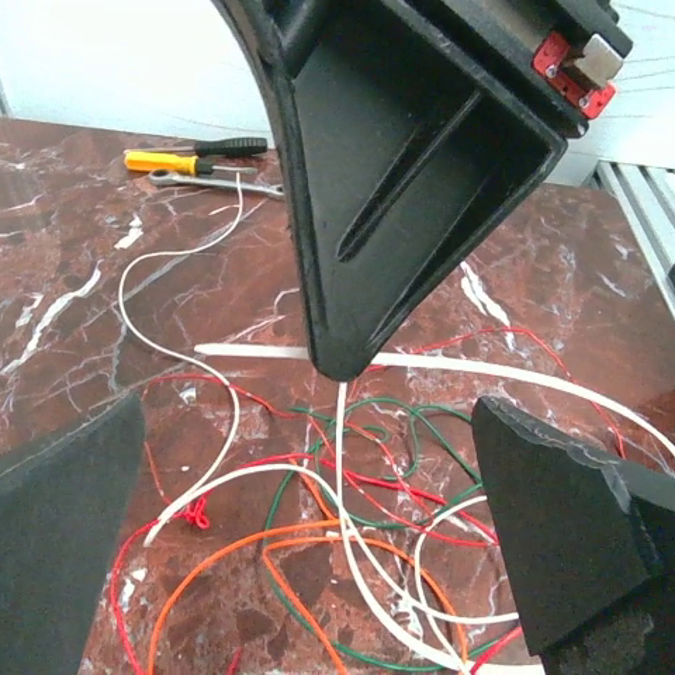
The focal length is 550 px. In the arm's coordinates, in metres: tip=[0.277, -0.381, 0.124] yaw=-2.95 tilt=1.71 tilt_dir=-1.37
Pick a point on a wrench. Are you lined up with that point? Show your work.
Wrench: at (162, 179)
Spot straight below the gripper: (281, 602)
Gap right in the picture ≈ -0.125 m
Gap up in the picture ≈ 0.379 m
Picture right, in the arm's axes = (cos(yaw), sin(yaw)) = (cos(-2.95), sin(-2.95)) = (-0.982, -0.190)
Picture up, in the arm's axes = (-sin(yaw), cos(yaw)) = (0.190, -0.982)
Move = gap right × picture right + gap up × picture up = -0.125 × (-0.982, -0.190) + 0.379 × (0.190, -0.982) = (0.195, -0.348) m
Target = tip + move = (0.277, -0.381) + (0.195, -0.348) = (0.472, -0.729) m
Length of the move = √(0.195² + (-0.348)²) = 0.399 m
Lined up (within 0.02 m)? 0.399 ≥ 0.02, so no
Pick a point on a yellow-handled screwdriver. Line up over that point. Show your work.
Yellow-handled screwdriver: at (137, 161)
Spot straight below the gripper: (281, 602)
Gap right in the picture ≈ -0.154 m
Gap up in the picture ≈ 0.405 m
Picture right, in the arm's axes = (cos(yaw), sin(yaw)) = (cos(-2.95), sin(-2.95)) = (-0.982, -0.190)
Picture up, in the arm's axes = (-sin(yaw), cos(yaw)) = (0.190, -0.982)
Move = gap right × picture right + gap up × picture up = -0.154 × (-0.982, -0.190) + 0.405 × (0.190, -0.982) = (0.228, -0.368) m
Target = tip + move = (0.277, -0.381) + (0.228, -0.368) = (0.505, -0.749) m
Length of the move = √(0.228² + (-0.368)²) = 0.433 m
Lined up to begin with (within 0.02 m)? 0.433 ≥ 0.02, so no
